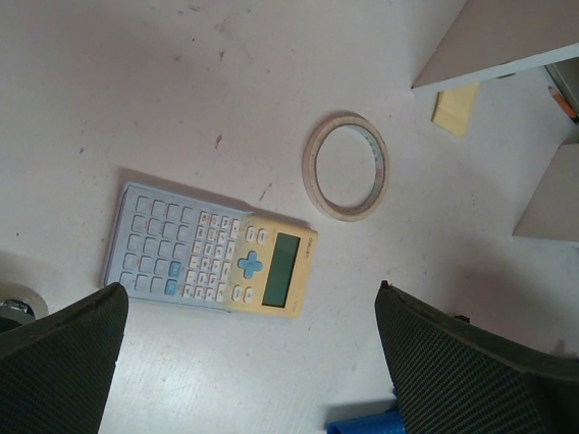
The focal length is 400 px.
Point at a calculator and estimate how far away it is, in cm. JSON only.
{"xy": [183, 250], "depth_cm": 28.3}
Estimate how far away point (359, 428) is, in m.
0.38
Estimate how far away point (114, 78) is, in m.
0.26
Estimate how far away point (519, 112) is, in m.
0.47
